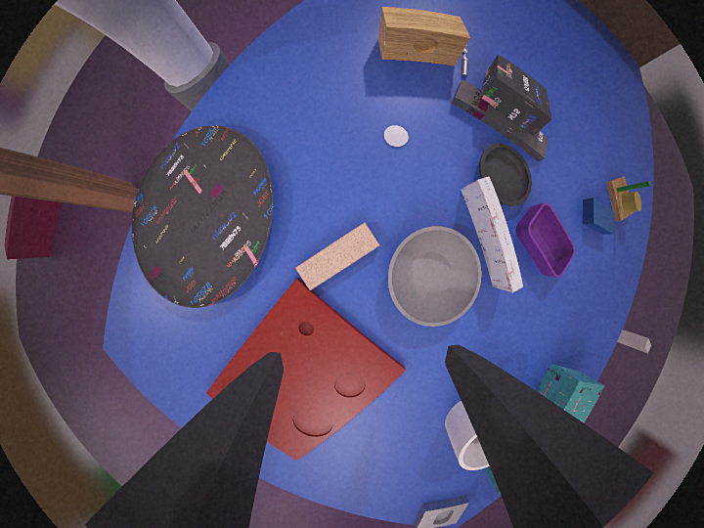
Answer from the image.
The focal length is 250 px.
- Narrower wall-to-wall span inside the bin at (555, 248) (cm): 4.5 cm
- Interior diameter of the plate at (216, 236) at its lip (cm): 19.4 cm
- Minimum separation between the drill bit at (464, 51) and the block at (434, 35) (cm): 0.9 cm
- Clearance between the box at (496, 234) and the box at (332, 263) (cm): 9.9 cm
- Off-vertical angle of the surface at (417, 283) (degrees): 90 degrees
